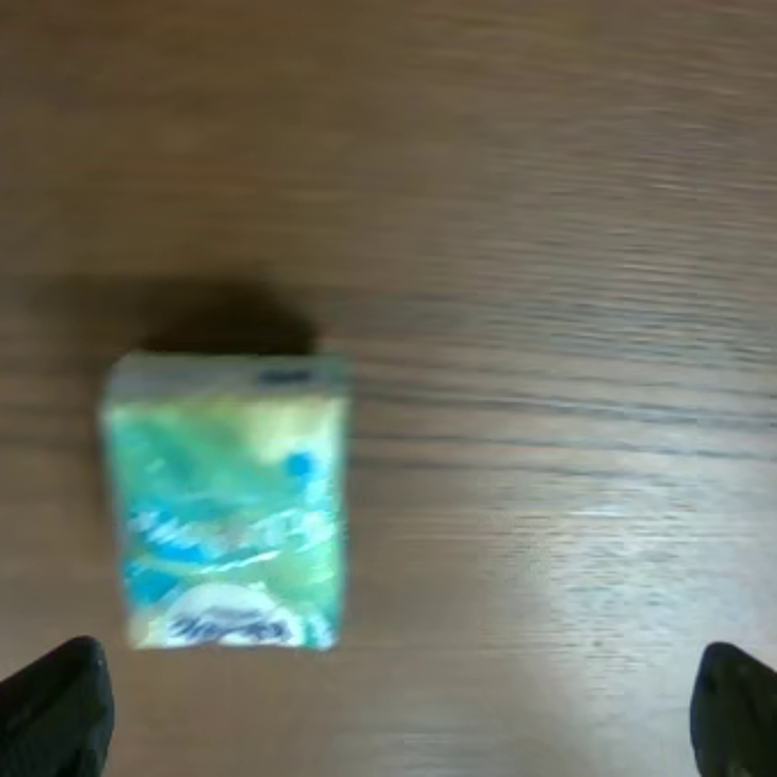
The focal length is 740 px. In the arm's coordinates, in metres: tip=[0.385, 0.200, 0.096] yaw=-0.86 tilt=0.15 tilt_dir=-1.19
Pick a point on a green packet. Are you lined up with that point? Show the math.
Green packet: at (225, 426)
Where the gripper would land: (348, 395)
Gap right in the picture ≈ -0.027 m
Gap up in the picture ≈ -0.001 m
Picture right, in the arm's axes = (cos(yaw), sin(yaw)) = (cos(-0.86), sin(-0.86)) = (0.652, -0.758)
Picture up, in the arm's axes = (-sin(yaw), cos(yaw)) = (0.758, 0.652)
Move = gap right × picture right + gap up × picture up = -0.027 × (0.652, -0.758) + (-0.001) × (0.758, 0.652) = (-0.018, 0.020) m
New position = tip + move = (0.385, 0.200) + (-0.018, 0.020) = (0.367, 0.220) m
Length of the move = √((-0.018)² + 0.020²) = 0.027 m
Lined up (within 0.02 m)? 0.027 ≥ 0.02, so no
